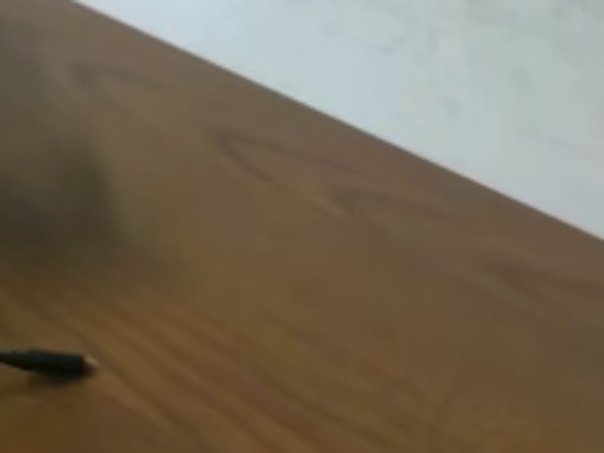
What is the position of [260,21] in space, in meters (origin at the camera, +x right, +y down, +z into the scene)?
(-0.027, -0.145, 0.673)

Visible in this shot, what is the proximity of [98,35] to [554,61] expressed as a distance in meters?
0.331

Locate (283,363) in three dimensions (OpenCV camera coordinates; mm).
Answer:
(-7, 61, 410)

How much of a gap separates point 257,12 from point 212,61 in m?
0.056

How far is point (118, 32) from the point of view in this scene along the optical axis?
715 millimetres

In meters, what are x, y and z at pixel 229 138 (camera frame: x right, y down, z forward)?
(-0.044, -0.055, 0.601)

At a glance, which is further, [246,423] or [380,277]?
[380,277]

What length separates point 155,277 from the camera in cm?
44.4

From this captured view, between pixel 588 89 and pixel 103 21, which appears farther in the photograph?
pixel 103 21

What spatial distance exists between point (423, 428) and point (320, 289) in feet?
0.342

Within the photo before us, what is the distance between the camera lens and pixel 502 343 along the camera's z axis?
0.464 metres

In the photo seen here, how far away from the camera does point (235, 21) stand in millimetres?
684

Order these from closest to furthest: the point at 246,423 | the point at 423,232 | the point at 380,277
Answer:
the point at 246,423 < the point at 380,277 < the point at 423,232

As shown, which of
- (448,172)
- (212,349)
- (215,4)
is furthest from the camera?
(215,4)

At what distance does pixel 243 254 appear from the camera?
480mm

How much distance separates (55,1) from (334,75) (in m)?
0.235

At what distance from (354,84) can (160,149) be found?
0.159 metres

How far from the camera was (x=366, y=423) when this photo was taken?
387 millimetres

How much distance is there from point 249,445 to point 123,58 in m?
0.387

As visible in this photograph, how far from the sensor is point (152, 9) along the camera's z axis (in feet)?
2.353

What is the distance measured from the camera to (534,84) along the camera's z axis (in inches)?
23.10

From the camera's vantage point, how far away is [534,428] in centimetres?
40.8

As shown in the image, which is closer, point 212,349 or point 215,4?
point 212,349
